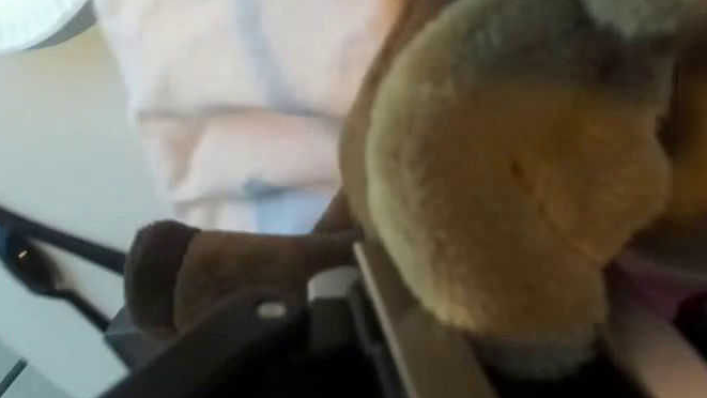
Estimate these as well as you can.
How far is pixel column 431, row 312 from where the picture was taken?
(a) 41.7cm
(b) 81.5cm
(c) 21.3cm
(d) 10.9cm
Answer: d
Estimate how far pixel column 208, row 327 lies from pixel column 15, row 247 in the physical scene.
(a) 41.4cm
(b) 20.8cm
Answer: a
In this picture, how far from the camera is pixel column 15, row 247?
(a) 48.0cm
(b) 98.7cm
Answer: a
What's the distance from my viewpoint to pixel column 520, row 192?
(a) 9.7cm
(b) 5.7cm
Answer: a
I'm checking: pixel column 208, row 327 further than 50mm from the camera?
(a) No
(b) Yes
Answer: b
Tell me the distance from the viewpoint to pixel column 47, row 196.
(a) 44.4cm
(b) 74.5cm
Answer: a
